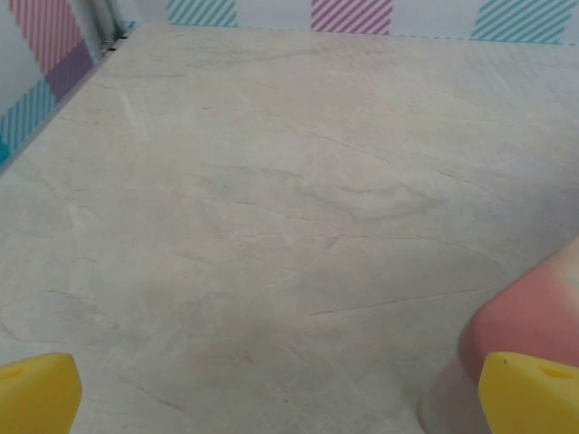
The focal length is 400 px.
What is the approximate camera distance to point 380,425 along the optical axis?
182 millimetres

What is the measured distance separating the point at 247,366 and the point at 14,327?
0.133 metres

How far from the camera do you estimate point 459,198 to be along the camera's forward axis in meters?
0.275

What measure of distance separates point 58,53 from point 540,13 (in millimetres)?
510

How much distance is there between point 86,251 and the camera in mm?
249

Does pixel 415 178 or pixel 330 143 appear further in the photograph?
pixel 330 143

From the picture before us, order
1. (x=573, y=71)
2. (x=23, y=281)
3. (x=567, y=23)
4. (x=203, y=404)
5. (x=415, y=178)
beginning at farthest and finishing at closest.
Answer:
(x=567, y=23), (x=573, y=71), (x=415, y=178), (x=23, y=281), (x=203, y=404)

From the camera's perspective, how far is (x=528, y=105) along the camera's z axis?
343mm

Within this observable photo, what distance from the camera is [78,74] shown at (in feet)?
1.549

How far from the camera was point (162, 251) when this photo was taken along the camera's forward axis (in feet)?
0.815

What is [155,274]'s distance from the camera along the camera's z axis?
0.238m

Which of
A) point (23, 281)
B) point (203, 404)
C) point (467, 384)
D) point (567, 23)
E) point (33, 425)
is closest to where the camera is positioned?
point (33, 425)

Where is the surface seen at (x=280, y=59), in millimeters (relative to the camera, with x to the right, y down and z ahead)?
(-9, -157, 403)

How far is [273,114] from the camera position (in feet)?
1.118

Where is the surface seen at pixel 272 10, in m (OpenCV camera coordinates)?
(-0.020, -0.234, 0.455)

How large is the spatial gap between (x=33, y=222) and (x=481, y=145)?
0.330 metres

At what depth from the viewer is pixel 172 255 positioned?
247mm

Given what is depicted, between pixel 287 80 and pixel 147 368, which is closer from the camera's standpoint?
pixel 147 368

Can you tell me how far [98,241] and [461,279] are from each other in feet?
0.737

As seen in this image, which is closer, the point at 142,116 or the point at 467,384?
the point at 467,384

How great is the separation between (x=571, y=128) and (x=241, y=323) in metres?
0.299

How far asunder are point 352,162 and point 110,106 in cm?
22.3

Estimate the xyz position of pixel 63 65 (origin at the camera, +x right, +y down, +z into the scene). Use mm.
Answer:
(-257, -173, 448)
